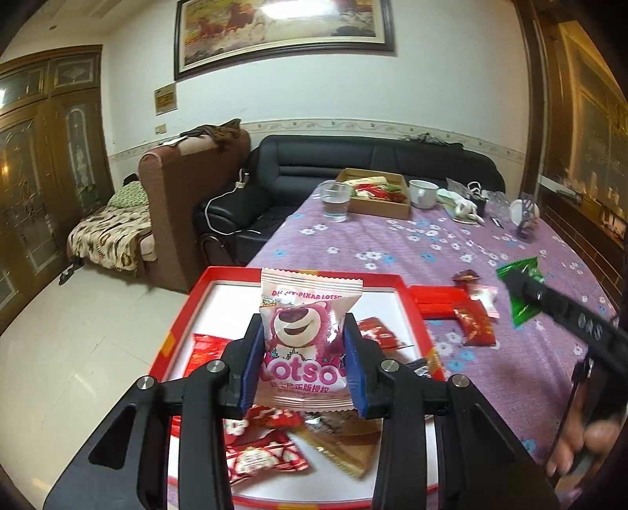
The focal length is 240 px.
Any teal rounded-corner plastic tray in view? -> no
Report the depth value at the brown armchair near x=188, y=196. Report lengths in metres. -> approximately 1.22 meters
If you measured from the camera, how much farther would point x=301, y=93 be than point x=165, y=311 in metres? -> approximately 0.23 meters
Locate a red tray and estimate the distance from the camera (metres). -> x=188, y=310, 0.25 meters
